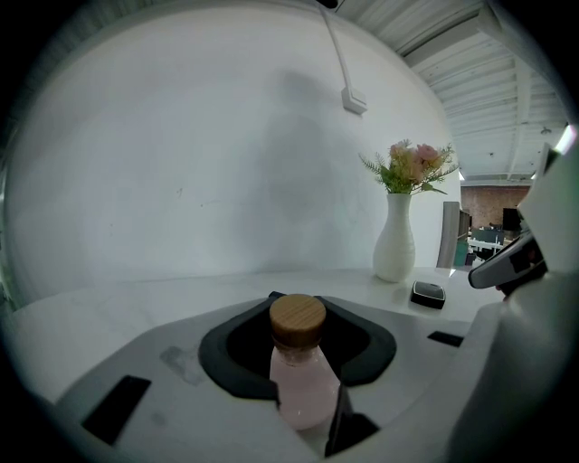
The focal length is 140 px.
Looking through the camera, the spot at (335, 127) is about 357 mm away.
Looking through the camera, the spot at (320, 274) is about 324 mm away.
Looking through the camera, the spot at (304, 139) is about 334 mm away.
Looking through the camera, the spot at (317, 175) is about 358 mm away.
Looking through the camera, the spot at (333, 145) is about 362 mm away.
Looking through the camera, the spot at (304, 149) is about 337 mm away.
